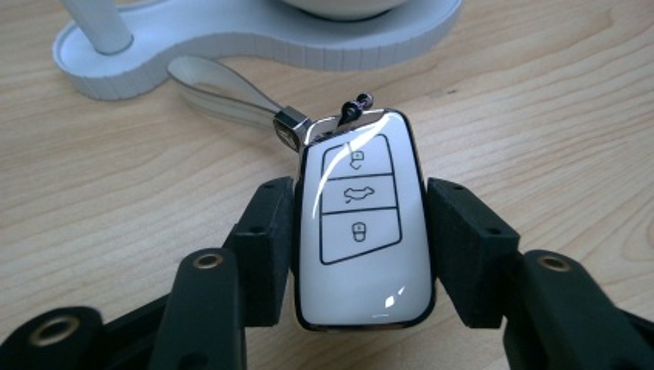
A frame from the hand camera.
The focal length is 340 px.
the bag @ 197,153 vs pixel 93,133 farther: Can't see any bag.
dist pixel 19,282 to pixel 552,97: 268 mm.
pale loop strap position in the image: 219,88
